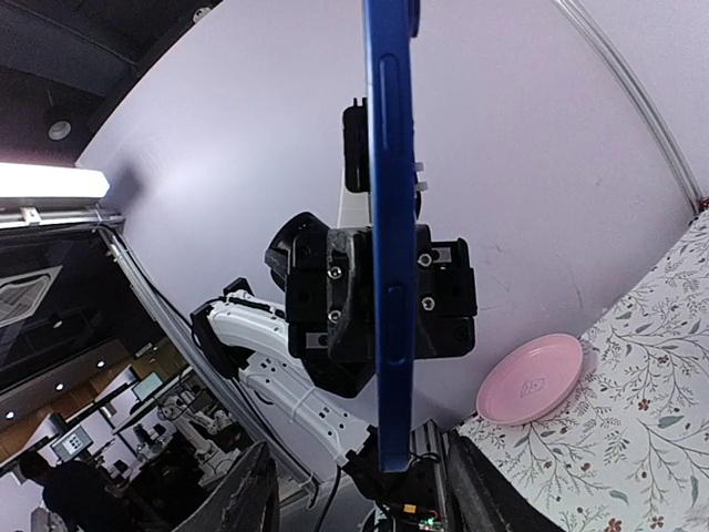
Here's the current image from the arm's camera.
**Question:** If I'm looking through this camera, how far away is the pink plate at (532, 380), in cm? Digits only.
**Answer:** 56.0

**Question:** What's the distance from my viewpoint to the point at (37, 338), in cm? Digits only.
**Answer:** 342.5

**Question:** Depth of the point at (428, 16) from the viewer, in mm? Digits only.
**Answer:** 591

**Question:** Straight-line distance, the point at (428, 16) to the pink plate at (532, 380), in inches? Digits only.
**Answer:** 26.5

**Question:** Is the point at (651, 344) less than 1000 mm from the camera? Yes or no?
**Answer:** yes

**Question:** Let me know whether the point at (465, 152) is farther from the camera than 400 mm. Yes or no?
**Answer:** yes

